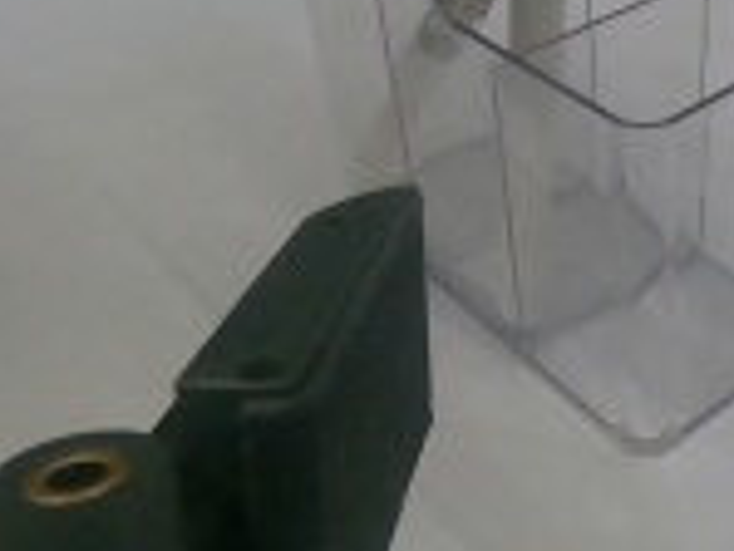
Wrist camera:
> How much farther away does the surface at (573,297) sit than the surface at (687,169)? Round it.
4 cm
> Figure out whether the surface at (179,346) or the surface at (564,66) is nearer the camera.
the surface at (564,66)
> How far back from the lens is the surface at (514,533)? Round it.
22 cm
> For this image, is the camera closer to the surface at (598,484) or not, when compared with the surface at (435,258)? (Y/N)
Y
